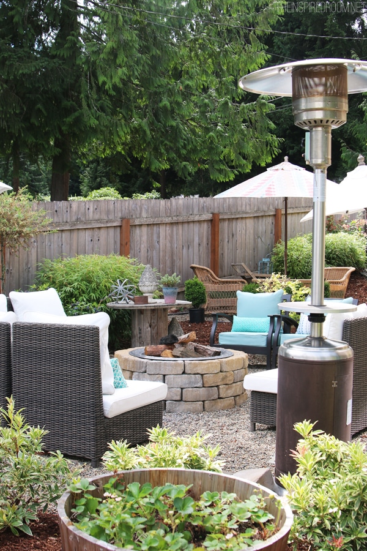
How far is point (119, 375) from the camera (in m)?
4.402
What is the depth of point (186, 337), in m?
5.590
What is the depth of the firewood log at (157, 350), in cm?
543.4
